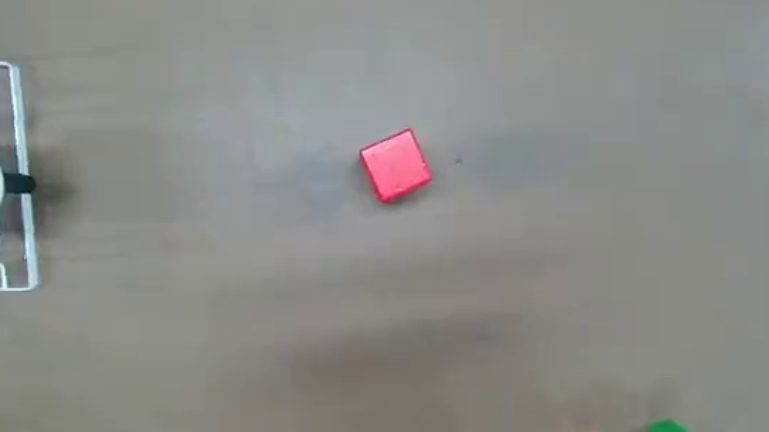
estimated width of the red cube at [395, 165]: 0.05 m
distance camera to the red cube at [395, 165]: 0.46 m
